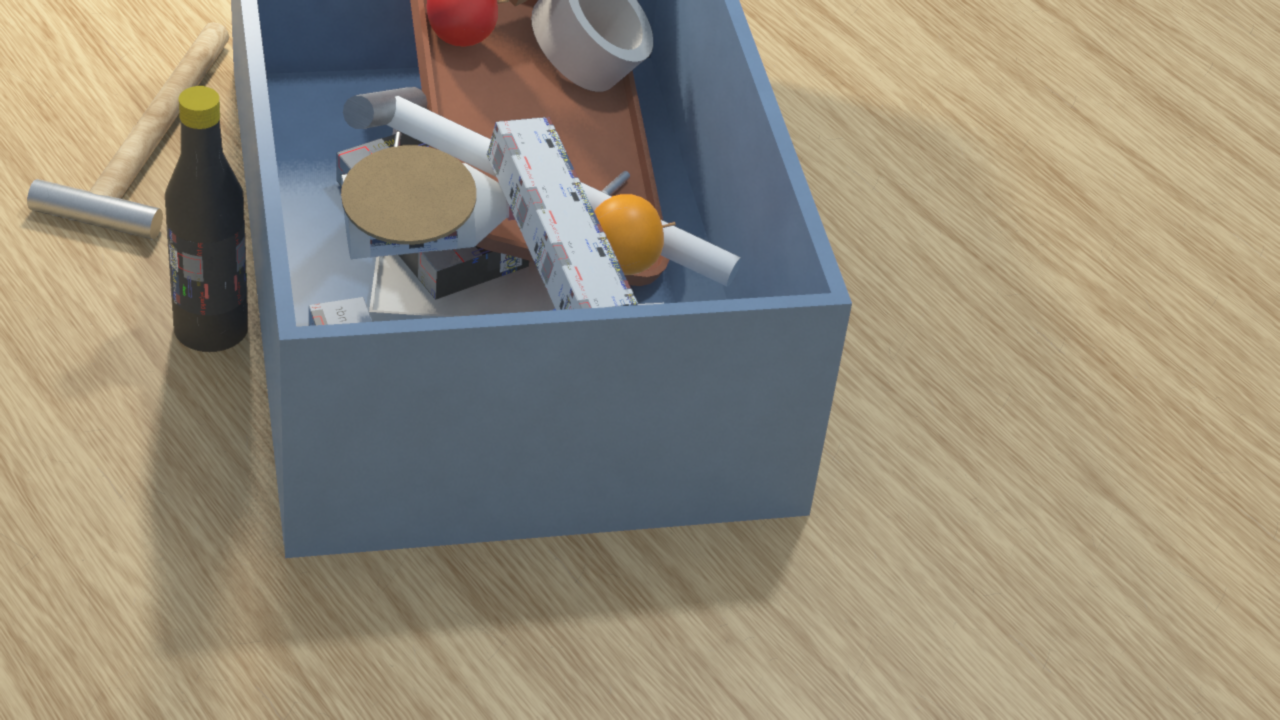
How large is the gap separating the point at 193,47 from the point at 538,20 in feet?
1.06

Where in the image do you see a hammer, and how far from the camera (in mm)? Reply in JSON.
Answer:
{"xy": [132, 154], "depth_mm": 2005}

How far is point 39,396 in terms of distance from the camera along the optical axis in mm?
1820

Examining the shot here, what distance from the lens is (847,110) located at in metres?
2.18

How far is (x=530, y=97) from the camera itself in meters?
2.02

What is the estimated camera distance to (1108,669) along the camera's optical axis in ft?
5.62

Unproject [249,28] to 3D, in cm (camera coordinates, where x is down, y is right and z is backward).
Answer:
(-25.8, -30.4, -182.2)

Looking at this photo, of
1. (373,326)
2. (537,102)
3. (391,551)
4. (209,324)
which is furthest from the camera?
(537,102)

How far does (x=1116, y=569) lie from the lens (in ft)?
5.86

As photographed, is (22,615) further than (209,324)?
No

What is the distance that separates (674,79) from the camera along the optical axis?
2111 millimetres

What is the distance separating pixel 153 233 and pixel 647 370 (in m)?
0.52

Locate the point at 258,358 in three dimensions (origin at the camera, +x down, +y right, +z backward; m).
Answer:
(-0.001, -0.305, -1.872)

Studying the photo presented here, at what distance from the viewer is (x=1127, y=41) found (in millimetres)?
2302

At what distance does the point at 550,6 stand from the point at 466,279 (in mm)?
272

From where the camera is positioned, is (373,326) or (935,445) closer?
(373,326)

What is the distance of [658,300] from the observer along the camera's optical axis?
1959 millimetres

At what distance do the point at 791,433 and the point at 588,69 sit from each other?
0.47 metres

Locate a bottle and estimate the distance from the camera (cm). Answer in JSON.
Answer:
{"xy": [206, 232], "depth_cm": 178.6}
